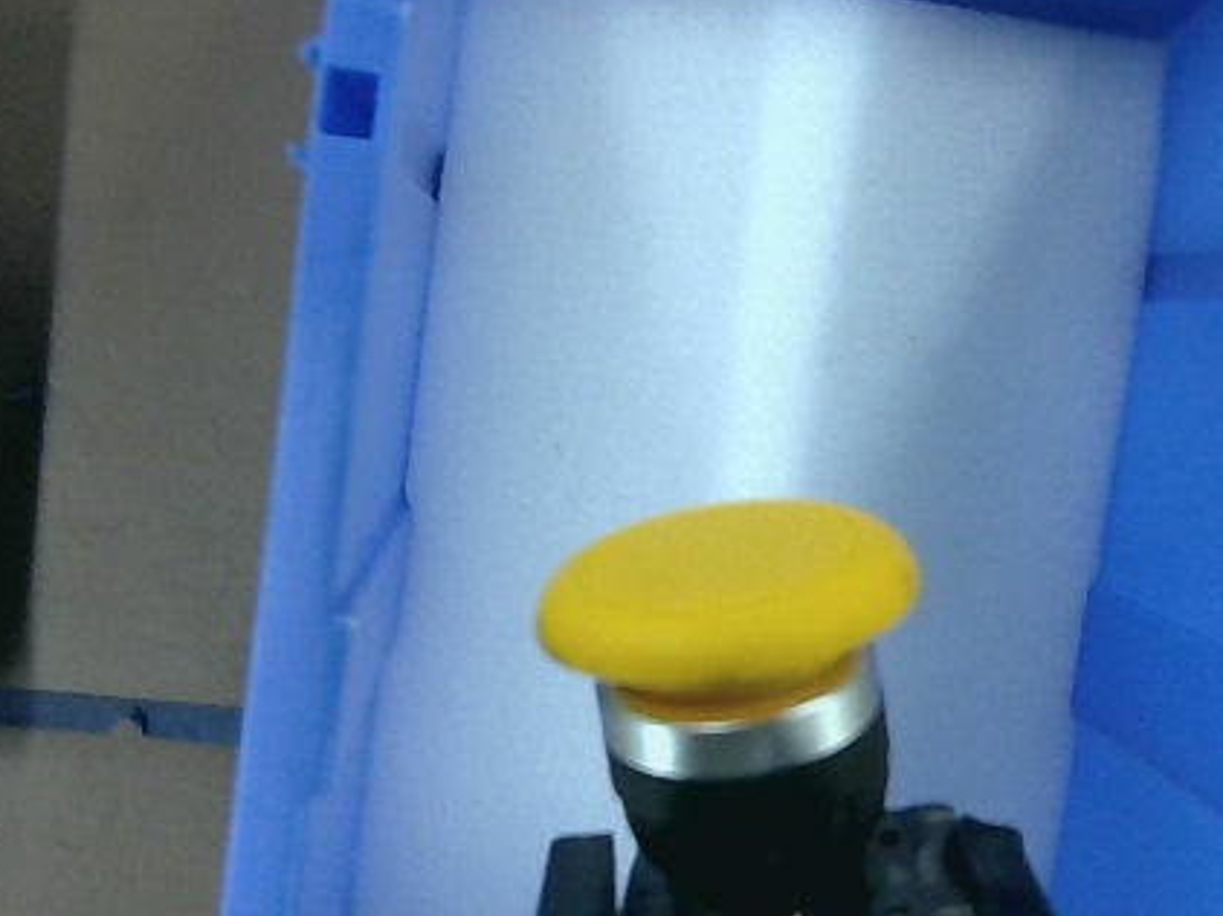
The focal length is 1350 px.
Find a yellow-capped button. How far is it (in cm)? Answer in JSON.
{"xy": [734, 607], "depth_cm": 14.2}
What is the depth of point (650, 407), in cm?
32.7
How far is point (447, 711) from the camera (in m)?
0.326
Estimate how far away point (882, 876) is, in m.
0.148
